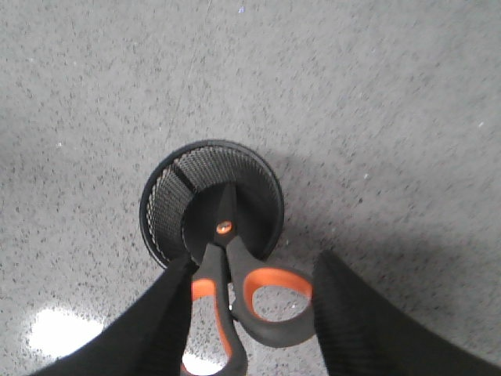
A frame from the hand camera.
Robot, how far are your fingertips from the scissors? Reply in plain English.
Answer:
The scissors is located 73 millimetres from the end effector's fingertips.
